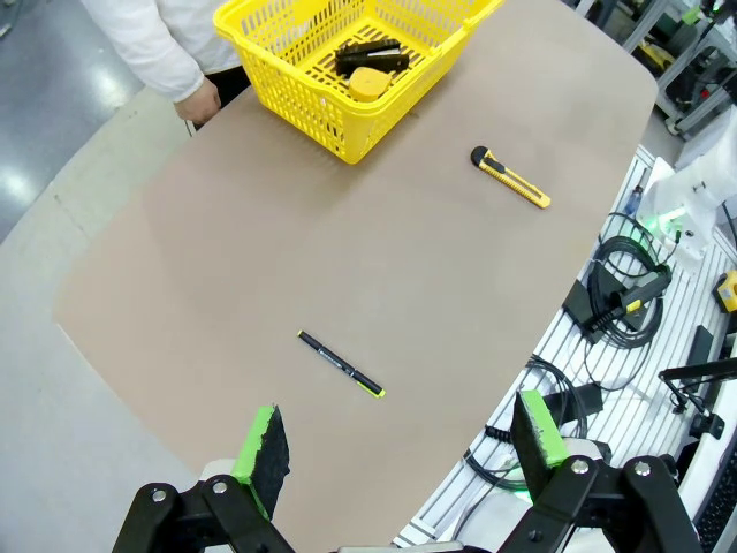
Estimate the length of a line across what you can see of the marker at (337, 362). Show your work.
Physical size: about 13.2 cm
Edge pixels: (299, 334), (382, 395)
Size in pixels = sqrt((382 - 299)^2 + (395 - 334)^2) = 103 px
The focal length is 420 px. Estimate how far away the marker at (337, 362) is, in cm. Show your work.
Distance = focal length * physical size / size in pixels = 420 * 13.2 / 103 = 53.8 cm
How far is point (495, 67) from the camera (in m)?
0.68
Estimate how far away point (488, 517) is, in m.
0.59
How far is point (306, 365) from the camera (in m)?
0.52
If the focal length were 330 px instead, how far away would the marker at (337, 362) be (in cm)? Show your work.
Distance = focal length * physical size / size in pixels = 330 * 13.2 / 103 = 42.3 cm
